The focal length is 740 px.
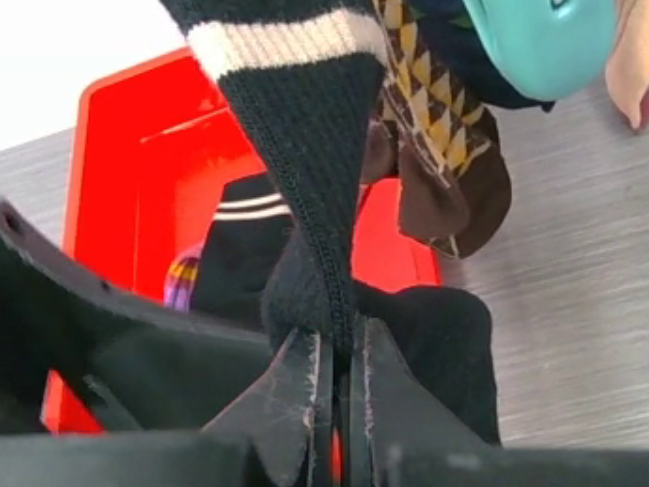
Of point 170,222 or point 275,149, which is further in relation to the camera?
point 170,222

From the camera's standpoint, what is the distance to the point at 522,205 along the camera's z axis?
56.5cm

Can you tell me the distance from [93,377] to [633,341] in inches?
15.22

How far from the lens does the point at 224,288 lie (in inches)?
21.88

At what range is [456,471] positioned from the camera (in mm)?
34

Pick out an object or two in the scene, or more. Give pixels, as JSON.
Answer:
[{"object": "brown argyle sock", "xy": [435, 119]}]

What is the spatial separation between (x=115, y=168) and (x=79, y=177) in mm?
55

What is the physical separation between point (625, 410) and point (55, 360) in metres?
0.378

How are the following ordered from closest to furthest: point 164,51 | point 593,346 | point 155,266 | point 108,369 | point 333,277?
point 333,277 → point 108,369 → point 593,346 → point 155,266 → point 164,51

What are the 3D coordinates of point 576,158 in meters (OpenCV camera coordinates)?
(0.198, -0.066, 0.568)

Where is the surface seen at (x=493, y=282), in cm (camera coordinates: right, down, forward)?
(12.6, 2.9, 54.1)

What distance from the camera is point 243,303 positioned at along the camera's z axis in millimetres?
547

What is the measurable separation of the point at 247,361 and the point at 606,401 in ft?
1.106

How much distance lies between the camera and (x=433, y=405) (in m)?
0.096

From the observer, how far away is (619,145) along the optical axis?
0.560m

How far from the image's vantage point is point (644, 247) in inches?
20.15

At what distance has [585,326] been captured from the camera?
499mm

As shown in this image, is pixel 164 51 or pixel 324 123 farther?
pixel 164 51
